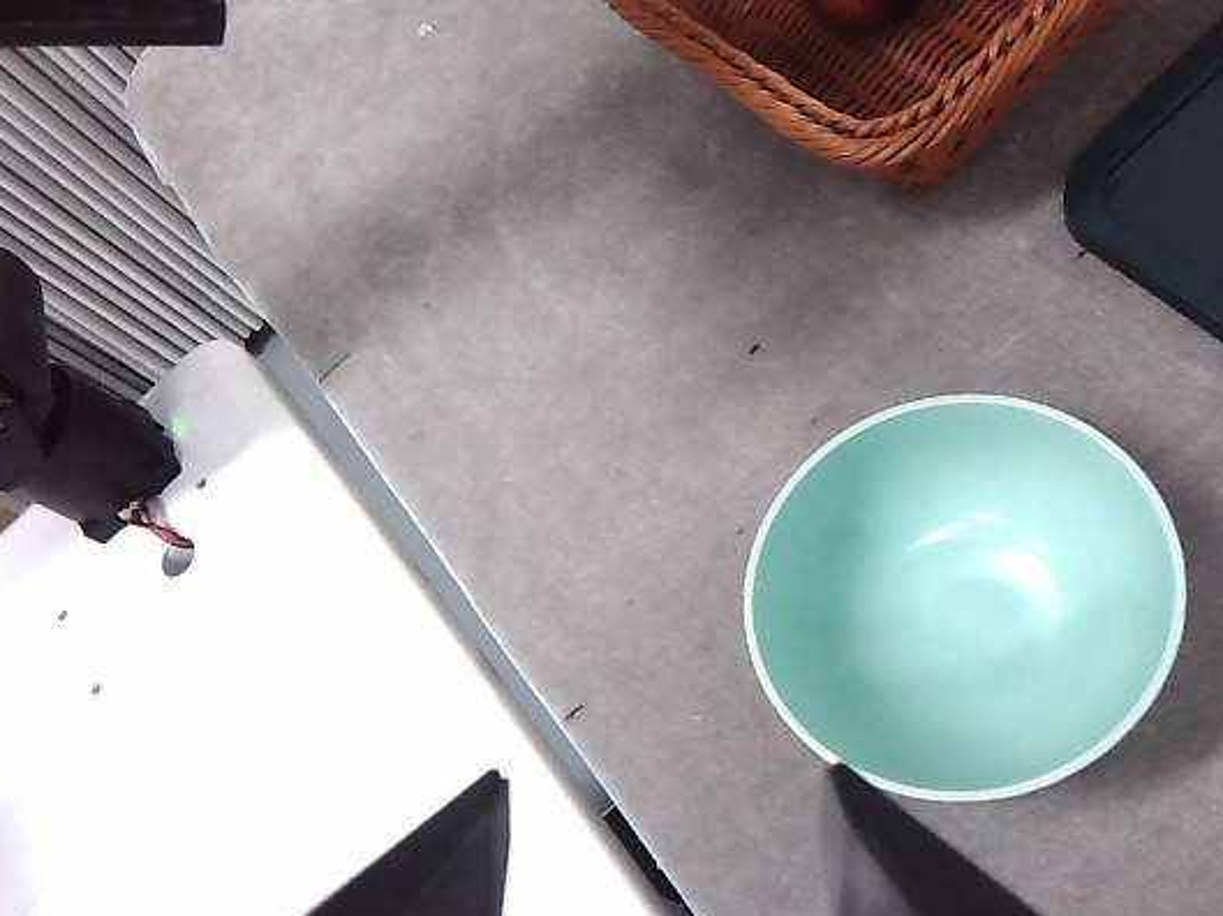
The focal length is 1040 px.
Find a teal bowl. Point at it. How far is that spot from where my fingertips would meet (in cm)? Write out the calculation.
Where the fingertips would meet: at (669, 802), depth: about 12.3 cm
Teal bowl: at (969, 588), depth: about 34.4 cm
Forward = object depth - fingertip depth = 34.4 - 12.3 = 22.1 cm
Right of the fingertips: about 10.1 cm
Down from the fingertips: about -1.8 cm
Total distance = sqrt(forward^2 + right^2 + down^2) = sqrt(22.1^2 + 10.1^2 + (-1.8)^2) = 24.4 cm
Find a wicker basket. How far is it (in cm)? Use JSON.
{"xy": [916, 68], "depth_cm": 41.9}
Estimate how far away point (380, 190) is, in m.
0.529
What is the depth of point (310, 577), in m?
0.460
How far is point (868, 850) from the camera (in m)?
0.099
